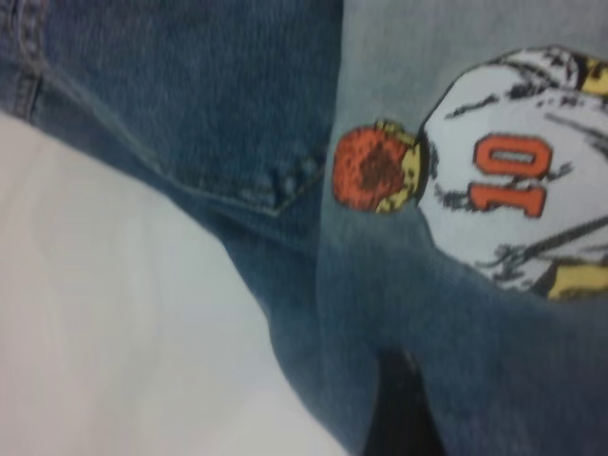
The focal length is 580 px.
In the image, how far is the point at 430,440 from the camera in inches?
3.47
